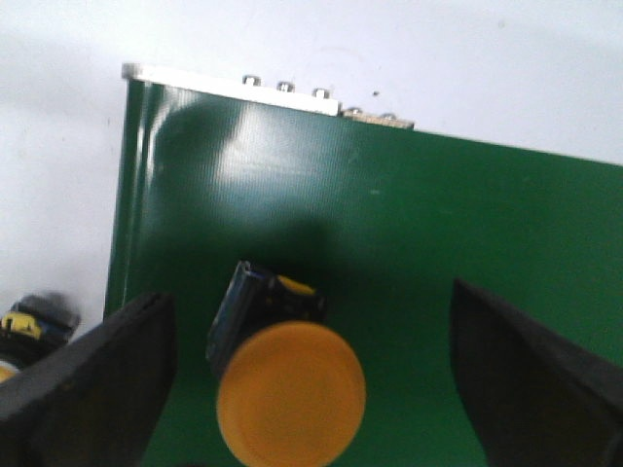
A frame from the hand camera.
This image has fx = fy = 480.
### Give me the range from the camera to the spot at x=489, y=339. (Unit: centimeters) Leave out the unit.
9.9

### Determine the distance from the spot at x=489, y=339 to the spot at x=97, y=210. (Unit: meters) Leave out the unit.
0.200

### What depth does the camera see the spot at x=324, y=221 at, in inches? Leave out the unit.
7.6

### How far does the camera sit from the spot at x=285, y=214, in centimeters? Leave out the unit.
18.8

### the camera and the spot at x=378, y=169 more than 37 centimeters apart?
no

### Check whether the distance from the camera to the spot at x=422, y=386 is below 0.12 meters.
no

